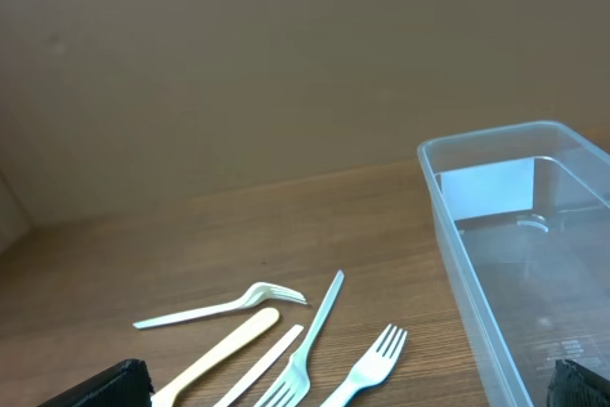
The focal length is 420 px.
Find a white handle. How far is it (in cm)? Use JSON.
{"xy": [264, 320], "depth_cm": 36.7}
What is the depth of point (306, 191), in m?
0.584
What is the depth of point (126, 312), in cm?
41.9
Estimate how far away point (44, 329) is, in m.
0.422
